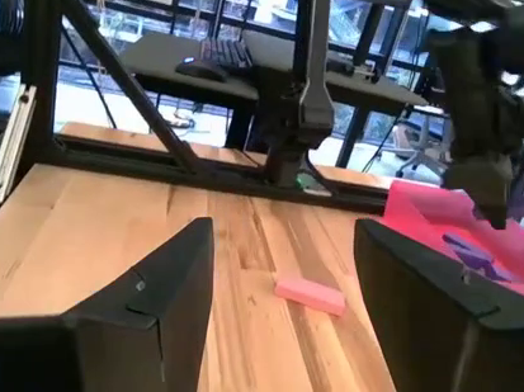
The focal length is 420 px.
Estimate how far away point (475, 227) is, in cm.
70.7
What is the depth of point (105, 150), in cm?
62.3
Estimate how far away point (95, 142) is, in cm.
62.5
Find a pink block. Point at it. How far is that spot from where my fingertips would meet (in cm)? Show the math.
Where the fingertips would meet: at (296, 234), depth: about 10.9 cm
Pink block: at (296, 289), depth: about 43.9 cm
Ahead = object depth - fingertip depth = 43.9 - 10.9 = 33.0 cm
Right of the fingertips: about 3.2 cm
Down from the fingertips: about 11.5 cm
Distance = sqrt(ahead^2 + right^2 + down^2) = sqrt(33.0^2 + 3.2^2 + 11.5^2) = 35.1 cm
